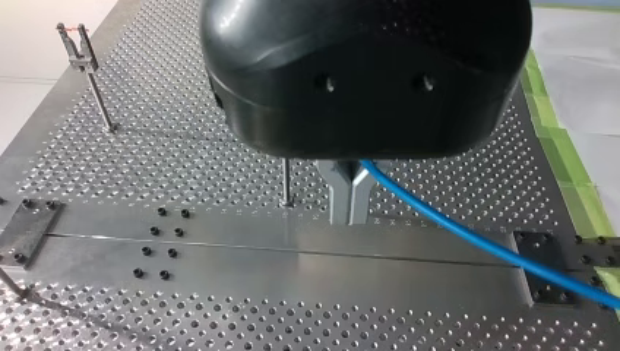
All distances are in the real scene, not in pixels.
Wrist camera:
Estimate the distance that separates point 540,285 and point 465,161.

Approx. 8.3 inches

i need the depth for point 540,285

Approx. 20.1 inches

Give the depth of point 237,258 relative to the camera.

Approx. 20.9 inches

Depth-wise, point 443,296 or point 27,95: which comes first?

Point 443,296

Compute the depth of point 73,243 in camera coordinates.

Approx. 21.2 inches

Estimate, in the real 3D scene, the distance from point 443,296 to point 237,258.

Approx. 9.6 inches

